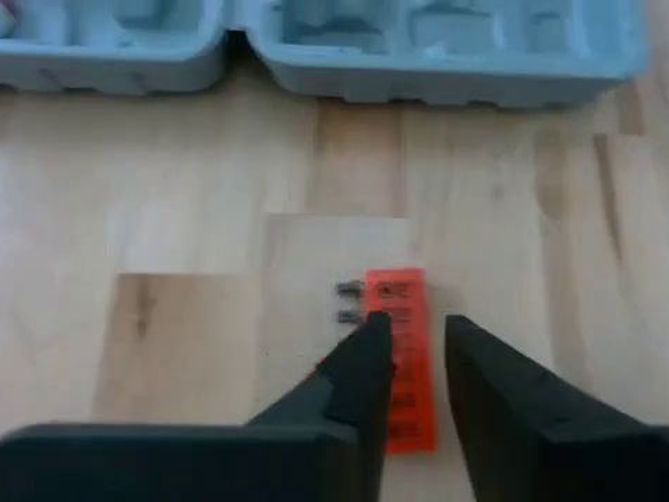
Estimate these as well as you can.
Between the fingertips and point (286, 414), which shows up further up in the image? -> the fingertips
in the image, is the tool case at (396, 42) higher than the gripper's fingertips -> yes
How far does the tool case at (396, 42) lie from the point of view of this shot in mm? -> approx. 160 mm
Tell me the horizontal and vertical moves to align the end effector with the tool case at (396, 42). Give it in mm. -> left: 3 mm, then up: 72 mm
